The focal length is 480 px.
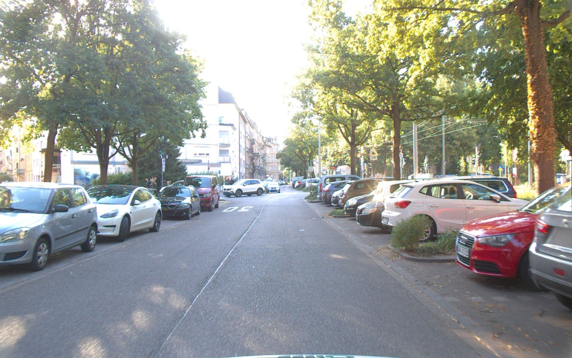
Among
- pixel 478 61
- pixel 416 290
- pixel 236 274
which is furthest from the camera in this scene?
pixel 478 61

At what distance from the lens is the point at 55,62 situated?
62.1 feet

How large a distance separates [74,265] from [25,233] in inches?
55.3

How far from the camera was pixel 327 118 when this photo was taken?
32.2 metres

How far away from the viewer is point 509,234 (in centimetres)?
624

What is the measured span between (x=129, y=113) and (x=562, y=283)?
20.1 m

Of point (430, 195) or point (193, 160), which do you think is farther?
point (193, 160)

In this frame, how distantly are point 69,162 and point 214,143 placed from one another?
68.1ft

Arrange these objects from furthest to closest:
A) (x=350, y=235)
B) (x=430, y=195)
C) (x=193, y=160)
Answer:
1. (x=193, y=160)
2. (x=350, y=235)
3. (x=430, y=195)

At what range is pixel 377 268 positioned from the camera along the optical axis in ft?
27.2

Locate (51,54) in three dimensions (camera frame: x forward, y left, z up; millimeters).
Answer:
(19305, 9613, 4633)

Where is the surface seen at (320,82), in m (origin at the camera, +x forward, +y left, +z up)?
(18.81, -1.17, 3.48)

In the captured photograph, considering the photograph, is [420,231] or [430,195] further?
[430,195]

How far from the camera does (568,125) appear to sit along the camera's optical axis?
62.7 feet

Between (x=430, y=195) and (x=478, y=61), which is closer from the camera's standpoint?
(x=430, y=195)

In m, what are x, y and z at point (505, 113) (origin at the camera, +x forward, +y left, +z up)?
(16.66, -7.43, 2.06)

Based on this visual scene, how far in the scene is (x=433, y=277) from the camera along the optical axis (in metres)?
7.36

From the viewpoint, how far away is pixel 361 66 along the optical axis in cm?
1993

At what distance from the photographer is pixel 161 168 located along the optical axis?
2103 inches

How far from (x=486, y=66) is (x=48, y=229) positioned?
1471 centimetres

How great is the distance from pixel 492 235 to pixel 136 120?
18.1 meters

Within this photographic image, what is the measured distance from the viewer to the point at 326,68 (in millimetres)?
19553

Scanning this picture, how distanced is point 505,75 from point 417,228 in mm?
9581
